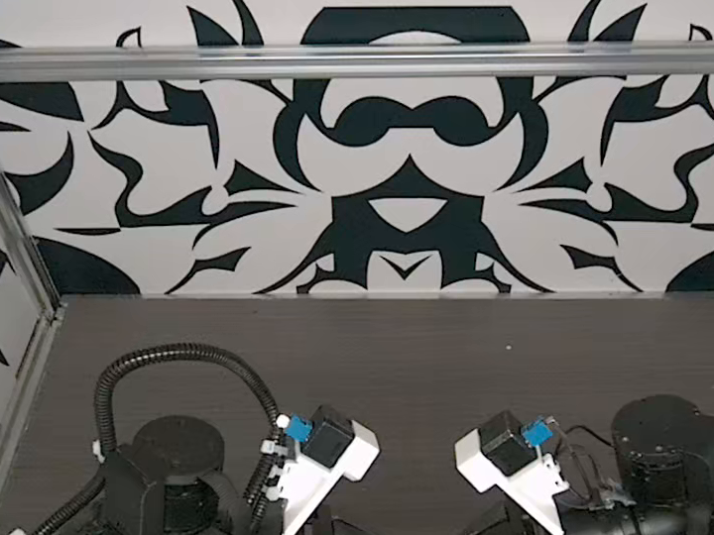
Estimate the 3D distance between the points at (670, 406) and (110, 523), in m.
0.365
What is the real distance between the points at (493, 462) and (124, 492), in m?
0.233
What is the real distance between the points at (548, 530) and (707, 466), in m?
0.114
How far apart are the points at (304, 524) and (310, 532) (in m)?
0.009
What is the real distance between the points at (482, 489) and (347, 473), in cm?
9.1
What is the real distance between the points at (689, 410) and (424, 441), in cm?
17.1
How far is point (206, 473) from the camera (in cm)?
45.7
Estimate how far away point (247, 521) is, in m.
0.521
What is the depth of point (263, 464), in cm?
49.7
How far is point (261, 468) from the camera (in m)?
0.496
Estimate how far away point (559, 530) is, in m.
0.518
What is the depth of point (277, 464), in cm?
50.7
